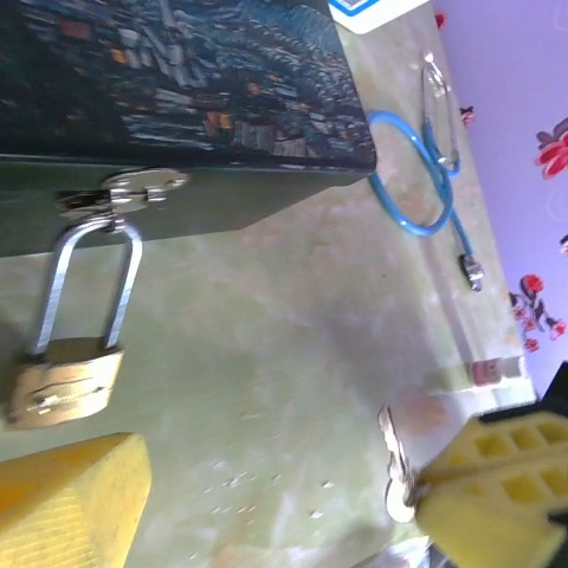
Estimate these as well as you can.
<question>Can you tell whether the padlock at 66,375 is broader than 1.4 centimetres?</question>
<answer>yes</answer>
